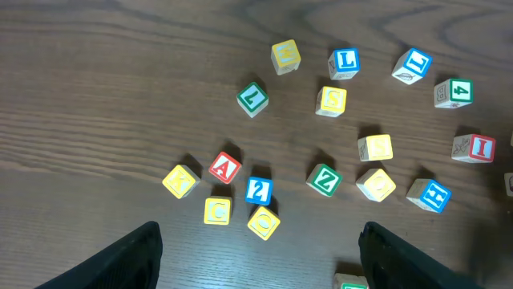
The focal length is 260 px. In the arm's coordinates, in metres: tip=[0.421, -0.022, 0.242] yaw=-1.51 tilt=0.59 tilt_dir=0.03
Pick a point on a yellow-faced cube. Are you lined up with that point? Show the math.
Yellow-faced cube: at (264, 221)
Going straight down, the gripper lands at: (252, 198)
Offset right in the image ~ 0.014 m
Offset up in the image ~ -0.027 m
Image right, in the arm's axes = (cos(yaw), sin(yaw)) = (cos(-1.51), sin(-1.51)) = (0.061, -0.998)
Image up, in the arm's axes = (-sin(yaw), cos(yaw)) = (0.998, 0.061)
Move = offset right * image right + offset up * image up = 0.014 * (0.061, -0.998) + (-0.027) * (0.998, 0.061) = (-0.026, -0.016) m
New position = tip + move = (0.421, -0.022) + (-0.026, -0.016) = (0.395, -0.038) m
Distance to move = sqrt((-0.026)**2 + (-0.016)**2) = 0.031 m
Lined up (within 0.02 m)? 0.031 >= 0.02, so no
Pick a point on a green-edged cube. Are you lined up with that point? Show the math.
Green-edged cube: at (252, 97)
Going straight down, the gripper lands at: (252, 198)
Offset right in the image ~ -0.003 m
Offset up in the image ~ 0.122 m
Image right, in the arm's axes = (cos(yaw), sin(yaw)) = (cos(-1.51), sin(-1.51)) = (0.061, -0.998)
Image up, in the arm's axes = (-sin(yaw), cos(yaw)) = (0.998, 0.061)
Move = offset right * image right + offset up * image up = -0.003 * (0.061, -0.998) + 0.122 * (0.998, 0.061) = (0.122, 0.010) m
New position = tip + move = (0.421, -0.022) + (0.122, 0.010) = (0.543, -0.012) m
Distance to move = sqrt(0.122**2 + 0.010**2) = 0.122 m
Lined up (within 0.02 m)? 0.122 >= 0.02, so no
